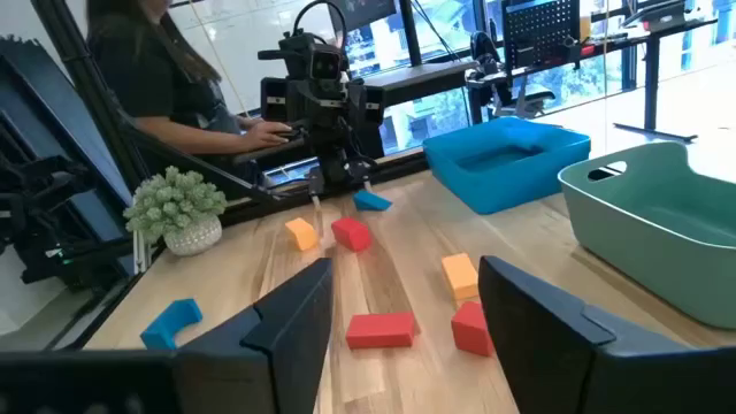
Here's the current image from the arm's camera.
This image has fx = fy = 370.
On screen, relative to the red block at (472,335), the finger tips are higher.
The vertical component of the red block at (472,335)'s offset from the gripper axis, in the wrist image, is 15 cm down.
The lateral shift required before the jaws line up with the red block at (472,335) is 7 cm right.
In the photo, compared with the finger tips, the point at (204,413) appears lower.
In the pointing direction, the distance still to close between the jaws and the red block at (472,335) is 15 cm.
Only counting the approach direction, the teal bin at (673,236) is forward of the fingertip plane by 14 cm.
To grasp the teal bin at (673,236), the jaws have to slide right.
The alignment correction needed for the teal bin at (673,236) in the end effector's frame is 20 cm right and 5 cm down.
